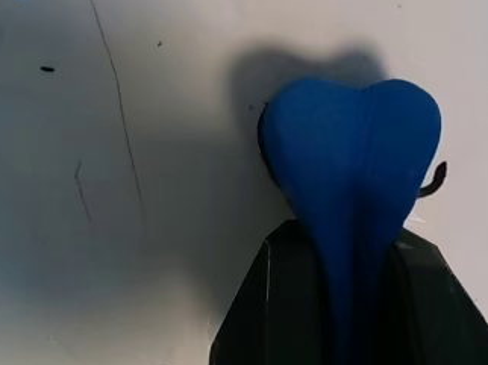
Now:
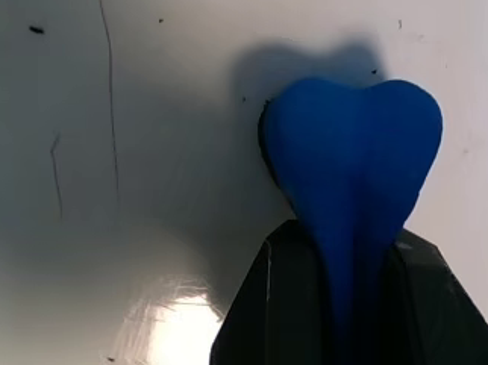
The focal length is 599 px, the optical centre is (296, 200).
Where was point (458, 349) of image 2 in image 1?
on the gripper
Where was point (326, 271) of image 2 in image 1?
on the gripper
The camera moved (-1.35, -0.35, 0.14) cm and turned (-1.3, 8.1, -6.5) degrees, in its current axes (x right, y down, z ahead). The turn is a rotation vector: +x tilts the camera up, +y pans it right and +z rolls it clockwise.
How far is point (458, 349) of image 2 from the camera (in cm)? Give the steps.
Same point in image 1: it moves with the camera, so can't triangulate
Depth by eye ≈ 8.5 cm
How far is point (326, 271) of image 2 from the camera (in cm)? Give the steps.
Same point in image 1: it moves with the camera, so can't triangulate
Depth by eye ≈ 10.8 cm
